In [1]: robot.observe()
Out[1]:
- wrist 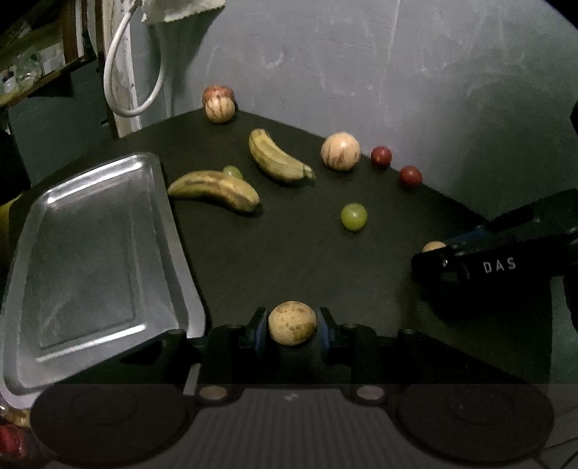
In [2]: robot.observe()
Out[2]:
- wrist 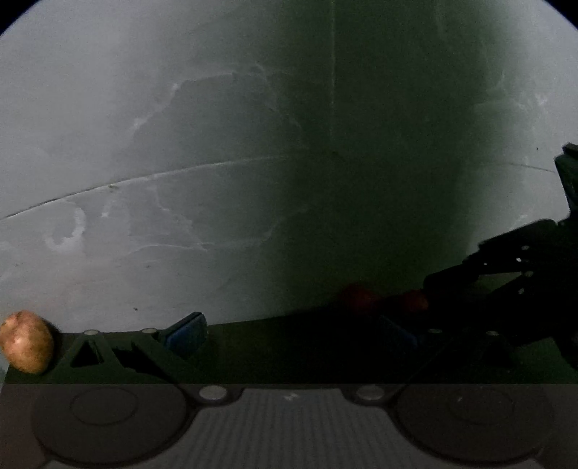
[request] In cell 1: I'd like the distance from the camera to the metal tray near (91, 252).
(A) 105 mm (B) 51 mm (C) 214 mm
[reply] C
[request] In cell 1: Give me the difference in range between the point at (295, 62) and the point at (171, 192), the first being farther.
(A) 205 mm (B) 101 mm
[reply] B
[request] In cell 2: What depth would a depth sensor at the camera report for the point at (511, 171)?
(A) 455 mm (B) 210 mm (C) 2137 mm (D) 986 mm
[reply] B
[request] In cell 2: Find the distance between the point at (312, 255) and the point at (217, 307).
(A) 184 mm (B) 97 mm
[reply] B
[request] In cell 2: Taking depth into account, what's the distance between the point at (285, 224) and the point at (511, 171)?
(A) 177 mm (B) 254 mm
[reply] B
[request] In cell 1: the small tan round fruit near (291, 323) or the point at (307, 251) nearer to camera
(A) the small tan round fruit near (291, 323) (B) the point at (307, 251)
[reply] A
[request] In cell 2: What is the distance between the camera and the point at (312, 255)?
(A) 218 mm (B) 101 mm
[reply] A
